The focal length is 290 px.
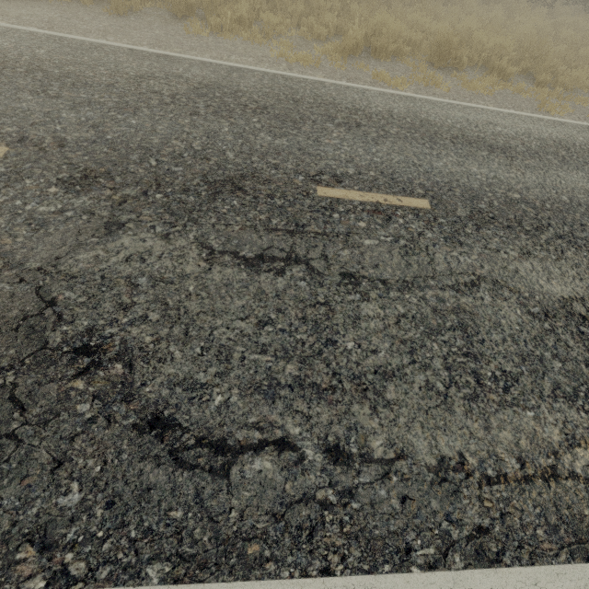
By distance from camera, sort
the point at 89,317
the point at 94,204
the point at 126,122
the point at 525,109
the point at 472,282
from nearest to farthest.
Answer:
the point at 89,317, the point at 94,204, the point at 472,282, the point at 126,122, the point at 525,109

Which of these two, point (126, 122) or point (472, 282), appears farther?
point (126, 122)

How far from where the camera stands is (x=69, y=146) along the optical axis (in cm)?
343

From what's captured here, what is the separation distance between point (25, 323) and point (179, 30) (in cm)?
731

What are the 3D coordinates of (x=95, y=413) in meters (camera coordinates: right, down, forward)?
(-1.40, 0.84, 2.07)

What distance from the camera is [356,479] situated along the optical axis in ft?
6.91

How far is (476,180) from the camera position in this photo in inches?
172

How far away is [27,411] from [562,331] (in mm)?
4748

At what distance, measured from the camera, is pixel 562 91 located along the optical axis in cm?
761

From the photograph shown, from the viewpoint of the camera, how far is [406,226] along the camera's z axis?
3.55 metres

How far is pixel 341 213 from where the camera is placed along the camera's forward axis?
3514mm

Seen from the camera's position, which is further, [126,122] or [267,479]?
[126,122]

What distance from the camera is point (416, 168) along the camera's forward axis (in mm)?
4301

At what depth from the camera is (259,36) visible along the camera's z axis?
21.8 ft

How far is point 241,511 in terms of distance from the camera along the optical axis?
6.30 ft

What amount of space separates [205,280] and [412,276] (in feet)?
6.98

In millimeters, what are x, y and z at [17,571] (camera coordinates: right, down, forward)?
(-1542, 1542, 1642)

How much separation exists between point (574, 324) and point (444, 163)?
2789 mm

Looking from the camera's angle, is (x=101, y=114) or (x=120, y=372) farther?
(x=101, y=114)

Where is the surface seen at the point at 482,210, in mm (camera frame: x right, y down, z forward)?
(2534, -1134, 3965)

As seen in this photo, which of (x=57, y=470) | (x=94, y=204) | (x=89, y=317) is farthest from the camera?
(x=94, y=204)

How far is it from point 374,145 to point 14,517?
535 centimetres

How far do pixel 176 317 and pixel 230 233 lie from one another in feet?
3.50
